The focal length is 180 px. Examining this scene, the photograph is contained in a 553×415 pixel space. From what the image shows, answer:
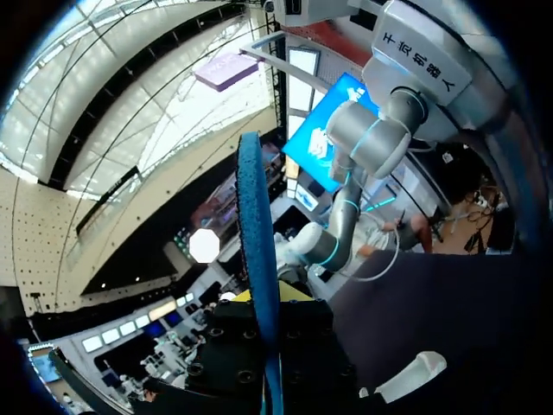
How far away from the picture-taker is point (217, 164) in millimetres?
5779

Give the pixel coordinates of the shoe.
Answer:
[416, 373]

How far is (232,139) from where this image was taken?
5.584 meters

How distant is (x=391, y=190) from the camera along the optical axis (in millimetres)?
2495

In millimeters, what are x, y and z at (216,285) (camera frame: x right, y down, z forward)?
(-2165, 2735, 6124)

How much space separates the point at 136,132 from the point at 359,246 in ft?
16.113

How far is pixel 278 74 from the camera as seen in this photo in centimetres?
384.5

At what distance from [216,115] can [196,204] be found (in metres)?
3.231

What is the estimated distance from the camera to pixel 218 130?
5.001 m

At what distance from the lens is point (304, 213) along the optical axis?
671.5 cm

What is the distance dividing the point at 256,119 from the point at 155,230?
502.6cm

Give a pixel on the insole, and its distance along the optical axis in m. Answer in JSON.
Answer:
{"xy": [257, 251], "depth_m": 0.060}

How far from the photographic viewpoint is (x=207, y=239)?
15.777 feet

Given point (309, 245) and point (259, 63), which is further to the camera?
point (259, 63)

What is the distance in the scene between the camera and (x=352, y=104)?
12.51 inches

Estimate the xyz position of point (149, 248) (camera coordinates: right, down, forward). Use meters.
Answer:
(-4.411, 1.292, 5.207)

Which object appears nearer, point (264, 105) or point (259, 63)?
point (259, 63)

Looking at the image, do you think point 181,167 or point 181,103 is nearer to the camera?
point 181,103

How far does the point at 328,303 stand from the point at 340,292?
86mm
